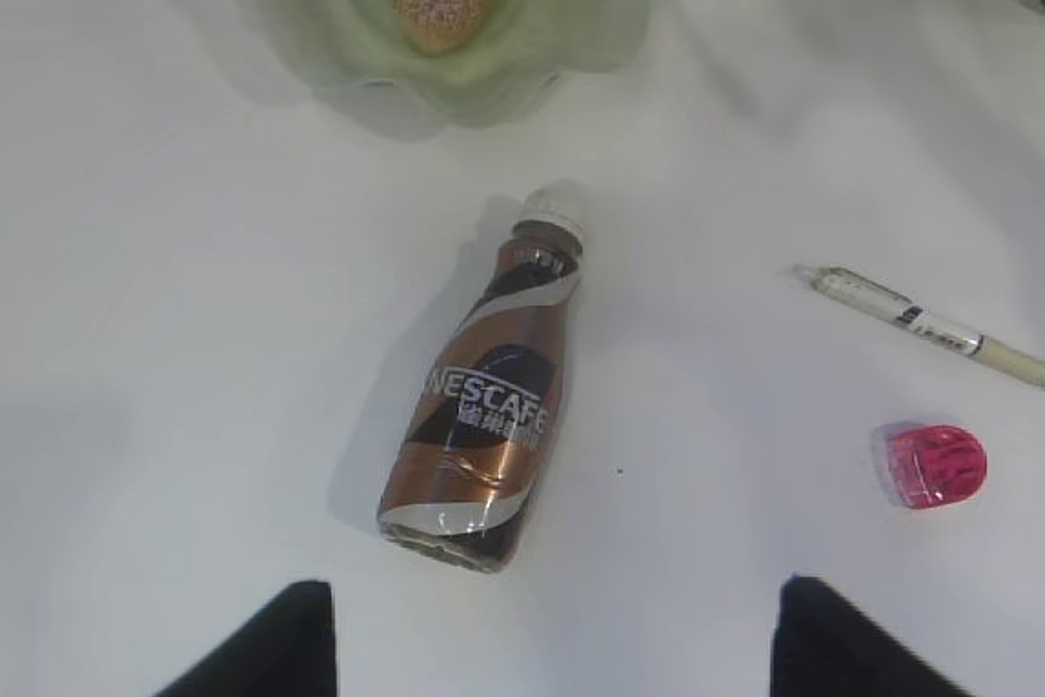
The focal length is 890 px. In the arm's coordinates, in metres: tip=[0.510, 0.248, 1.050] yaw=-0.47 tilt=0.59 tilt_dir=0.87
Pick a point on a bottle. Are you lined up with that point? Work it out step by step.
Bottle: pixel (476, 450)
Spot straight below the gripper: (451, 607)
Error right in the picture ≈ 0.004 m
Error up in the picture ≈ 0.060 m
Picture right, in the arm's axes = (cos(yaw), sin(yaw)) = (cos(-0.47), sin(-0.47)) = (0.892, -0.453)
Picture up, in the arm's axes = (-sin(yaw), cos(yaw)) = (0.453, 0.892)
Move = error right × picture right + error up × picture up = 0.004 × (0.892, -0.453) + 0.060 × (0.453, 0.892) = (0.031, 0.052) m
Target = tip + move = (0.510, 0.248) + (0.031, 0.052) = (0.541, 0.300) m
Distance to move = √(0.031² + 0.052²) = 0.061 m
Lined up (within 0.02 m)? 0.061 ≥ 0.02, so no
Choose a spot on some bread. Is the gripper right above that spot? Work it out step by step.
Bread: pixel (436, 28)
Spot straight below the gripper: (451, 607)
Error right in the picture ≈ -0.016 m
Error up in the picture ≈ 0.257 m
Picture right, in the arm's axes = (cos(yaw), sin(yaw)) = (cos(-0.47), sin(-0.47)) = (0.892, -0.453)
Picture up, in the arm's axes = (-sin(yaw), cos(yaw)) = (0.453, 0.892)
Move = error right × picture right + error up × picture up = -0.016 × (0.892, -0.453) + 0.257 × (0.453, 0.892) = (0.102, 0.236) m
Target = tip + move = (0.510, 0.248) + (0.102, 0.236) = (0.612, 0.484) m
Distance to move = √(0.102² + 0.236²) = 0.257 m
Lined up (within 0.02 m)? 0.257 ≥ 0.02, so no
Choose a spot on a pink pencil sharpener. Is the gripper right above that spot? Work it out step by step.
Pink pencil sharpener: pixel (936, 463)
Spot straight below the gripper: (451, 607)
Error right in the picture ≈ 0.221 m
Error up in the picture ≈ 0.068 m
Picture right, in the arm's axes = (cos(yaw), sin(yaw)) = (cos(-0.47), sin(-0.47)) = (0.892, -0.453)
Picture up, in the arm's axes = (-sin(yaw), cos(yaw)) = (0.453, 0.892)
Move = error right × picture right + error up × picture up = 0.221 × (0.892, -0.453) + 0.068 × (0.453, 0.892) = (0.228, -0.039) m
Target = tip + move = (0.510, 0.248) + (0.228, -0.039) = (0.738, 0.209) m
Distance to move = √(0.228² + (-0.039)²) = 0.231 m
Lined up (within 0.02 m)? 0.231 ≥ 0.02, so no
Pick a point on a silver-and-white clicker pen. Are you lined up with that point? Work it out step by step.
Silver-and-white clicker pen: pixel (843, 286)
Spot straight below the gripper: (451, 607)
Error right in the picture ≈ 0.184 m
Error up in the picture ≈ 0.154 m
Picture right, in the arm's axes = (cos(yaw), sin(yaw)) = (cos(-0.47), sin(-0.47)) = (0.892, -0.453)
Picture up, in the arm's axes = (-sin(yaw), cos(yaw)) = (0.453, 0.892)
Move = error right × picture right + error up × picture up = 0.184 × (0.892, -0.453) + 0.154 × (0.453, 0.892) = (0.234, 0.054) m
Target = tip + move = (0.510, 0.248) + (0.234, 0.054) = (0.744, 0.302) m
Distance to move = √(0.234² + 0.054²) = 0.240 m
Lined up (within 0.02 m)? 0.240 ≥ 0.02, so no
